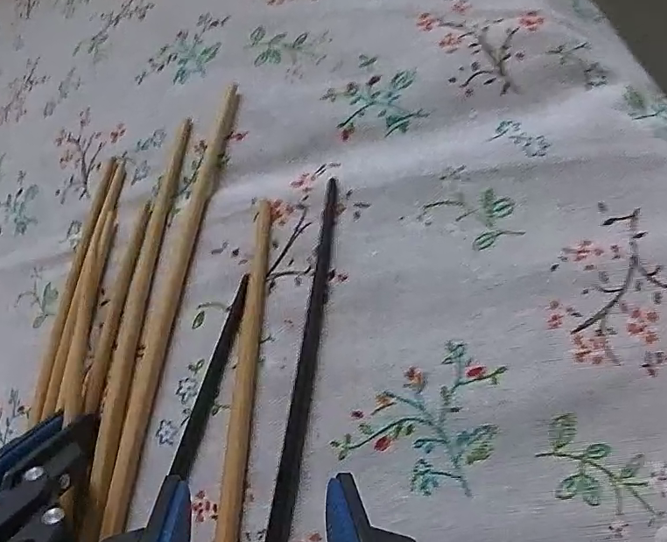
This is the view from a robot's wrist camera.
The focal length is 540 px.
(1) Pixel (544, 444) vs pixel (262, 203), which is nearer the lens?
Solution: pixel (544, 444)
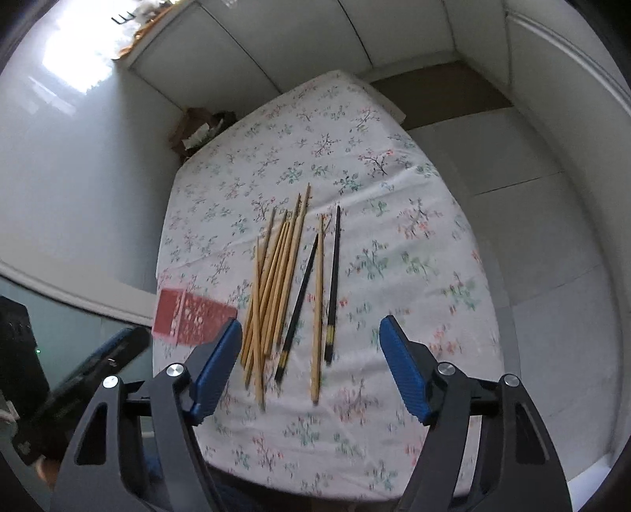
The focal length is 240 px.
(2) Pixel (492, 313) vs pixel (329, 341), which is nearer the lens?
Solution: pixel (492, 313)
